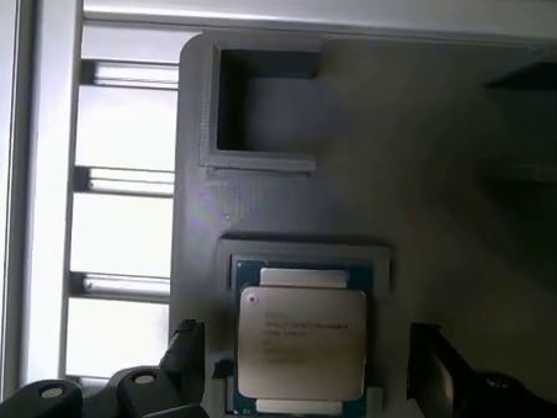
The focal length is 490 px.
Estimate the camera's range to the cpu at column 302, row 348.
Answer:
16.2 cm
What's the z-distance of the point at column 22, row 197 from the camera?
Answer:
18.2 cm
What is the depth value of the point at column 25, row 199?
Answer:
18.3 cm
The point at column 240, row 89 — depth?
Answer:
16.8 cm
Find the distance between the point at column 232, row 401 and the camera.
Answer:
16.8 cm
